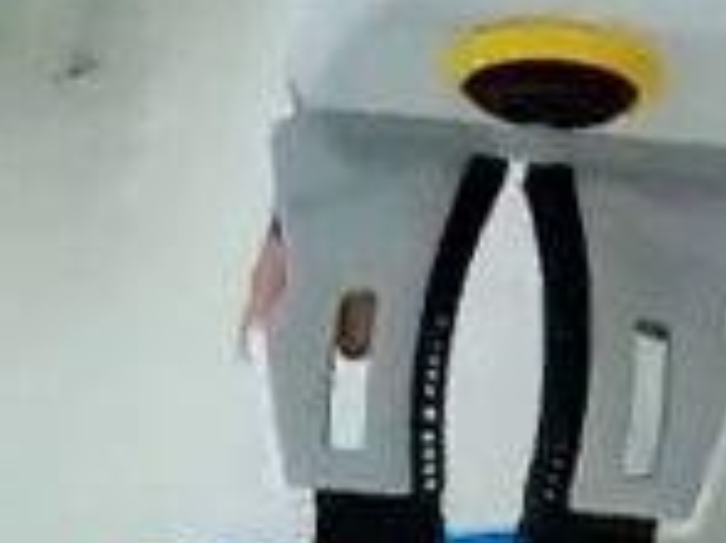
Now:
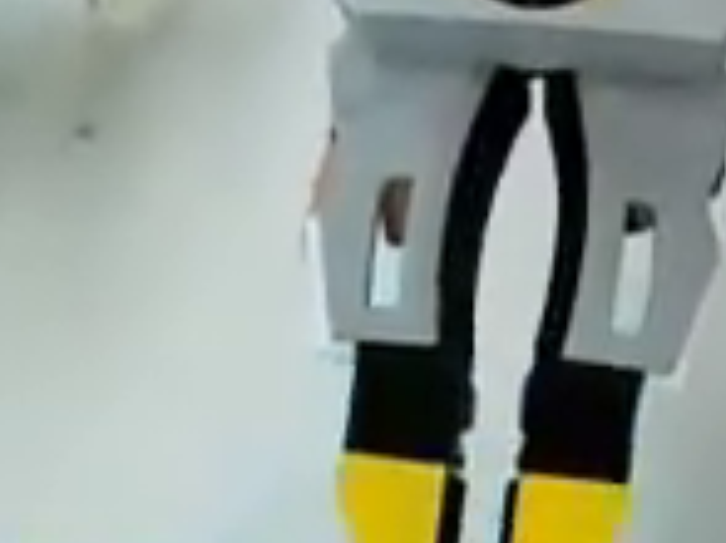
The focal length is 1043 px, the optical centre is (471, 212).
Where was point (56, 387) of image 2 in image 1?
[93, 349]
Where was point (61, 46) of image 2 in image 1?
out of view
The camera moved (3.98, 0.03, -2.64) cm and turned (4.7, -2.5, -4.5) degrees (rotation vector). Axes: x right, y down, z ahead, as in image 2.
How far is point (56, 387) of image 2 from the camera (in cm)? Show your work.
In image 1: (93, 349)
Lens distortion: too large to triangulate
Depth by eye ≈ 41.3 cm
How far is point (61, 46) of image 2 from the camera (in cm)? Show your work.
In image 1: out of view, so can't triangulate
Depth by eye ≈ 71.7 cm
